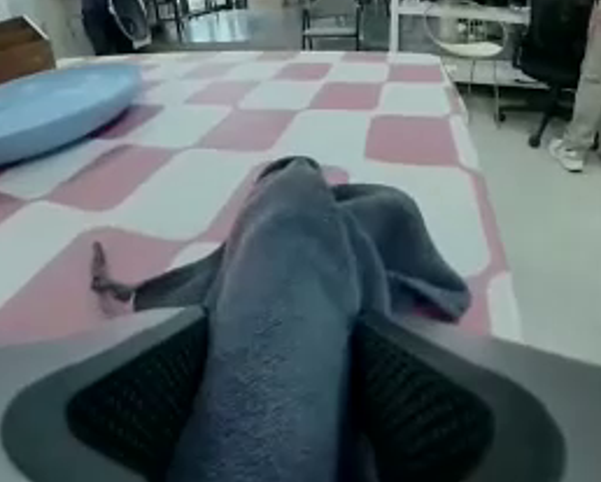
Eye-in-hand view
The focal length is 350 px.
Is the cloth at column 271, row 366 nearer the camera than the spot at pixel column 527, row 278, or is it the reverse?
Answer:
the cloth at column 271, row 366
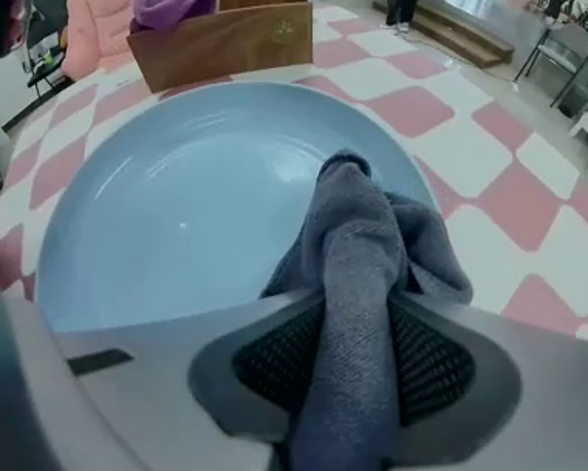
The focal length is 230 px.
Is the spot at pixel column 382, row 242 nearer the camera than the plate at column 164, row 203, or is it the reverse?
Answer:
the spot at pixel column 382, row 242
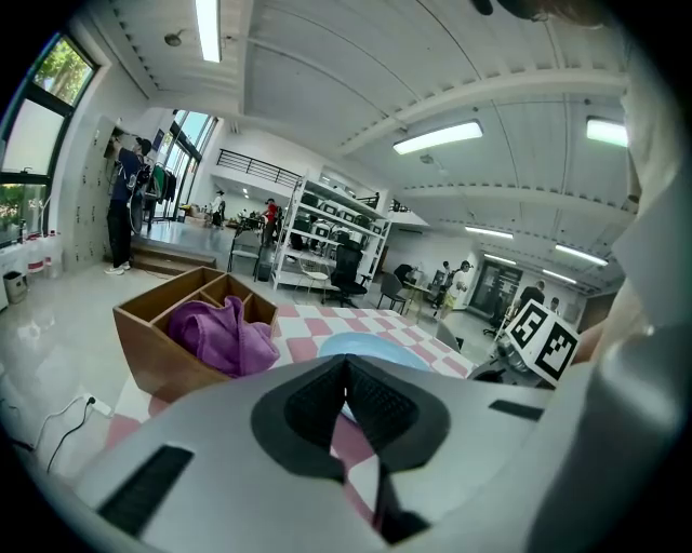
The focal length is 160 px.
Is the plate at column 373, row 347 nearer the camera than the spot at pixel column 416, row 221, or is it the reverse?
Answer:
the plate at column 373, row 347
